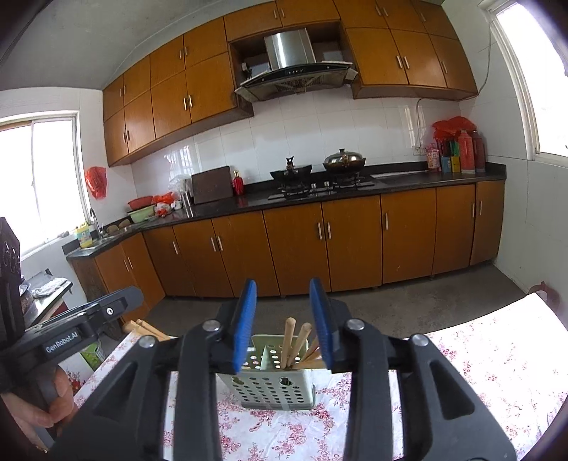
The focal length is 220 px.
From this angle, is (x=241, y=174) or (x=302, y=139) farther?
(x=241, y=174)

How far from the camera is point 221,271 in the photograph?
62.50 inches

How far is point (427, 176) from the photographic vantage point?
4.319ft

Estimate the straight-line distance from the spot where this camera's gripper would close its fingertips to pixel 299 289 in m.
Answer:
1.464

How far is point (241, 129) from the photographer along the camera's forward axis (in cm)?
176.4

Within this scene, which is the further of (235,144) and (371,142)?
(235,144)

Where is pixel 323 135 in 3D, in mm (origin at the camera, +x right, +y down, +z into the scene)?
(336, -794, 1672)

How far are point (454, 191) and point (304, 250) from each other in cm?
112.6

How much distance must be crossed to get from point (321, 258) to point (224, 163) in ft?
3.987

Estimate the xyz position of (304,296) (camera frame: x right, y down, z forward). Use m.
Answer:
(0.164, 0.496, 1.600)

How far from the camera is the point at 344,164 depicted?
1.371m

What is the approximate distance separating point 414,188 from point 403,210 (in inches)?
6.32

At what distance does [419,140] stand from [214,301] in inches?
89.33

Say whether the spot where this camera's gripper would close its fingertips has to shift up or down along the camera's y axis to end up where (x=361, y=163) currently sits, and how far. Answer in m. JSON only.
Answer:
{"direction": "up", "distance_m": 0.502}

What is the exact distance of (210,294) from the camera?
1697 mm

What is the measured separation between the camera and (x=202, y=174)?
1.890 m

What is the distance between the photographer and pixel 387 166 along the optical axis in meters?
1.651

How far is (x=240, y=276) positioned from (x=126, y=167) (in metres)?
1.902

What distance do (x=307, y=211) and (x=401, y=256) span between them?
28.44 inches

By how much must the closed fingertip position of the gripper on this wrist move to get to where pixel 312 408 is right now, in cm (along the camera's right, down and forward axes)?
(4.7, 25.6, 14.0)

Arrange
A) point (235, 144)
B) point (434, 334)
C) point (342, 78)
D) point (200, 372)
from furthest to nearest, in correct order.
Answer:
point (235, 144) > point (342, 78) > point (434, 334) > point (200, 372)

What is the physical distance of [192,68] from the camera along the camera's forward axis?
4.200 feet

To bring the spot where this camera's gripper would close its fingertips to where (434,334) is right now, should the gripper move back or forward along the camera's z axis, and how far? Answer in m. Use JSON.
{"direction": "forward", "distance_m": 0.213}

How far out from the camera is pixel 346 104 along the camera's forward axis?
1.551 meters

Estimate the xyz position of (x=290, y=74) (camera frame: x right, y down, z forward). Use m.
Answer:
(0.051, -1.039, 1.169)

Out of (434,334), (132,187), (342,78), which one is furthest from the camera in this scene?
(132,187)
